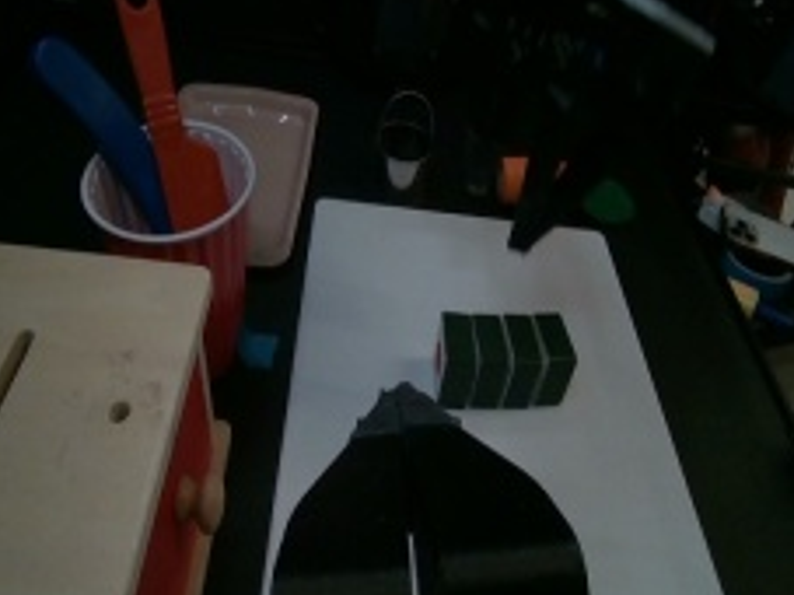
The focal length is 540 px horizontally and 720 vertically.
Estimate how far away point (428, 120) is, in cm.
50.7
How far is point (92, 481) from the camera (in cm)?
19.2
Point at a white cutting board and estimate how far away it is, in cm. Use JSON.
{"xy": [655, 544], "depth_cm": 32.4}
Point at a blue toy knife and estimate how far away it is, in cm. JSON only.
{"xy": [92, 106], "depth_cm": 29.3}
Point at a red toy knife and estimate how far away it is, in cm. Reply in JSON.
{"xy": [141, 54], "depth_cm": 31.1}
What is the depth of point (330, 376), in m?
0.375
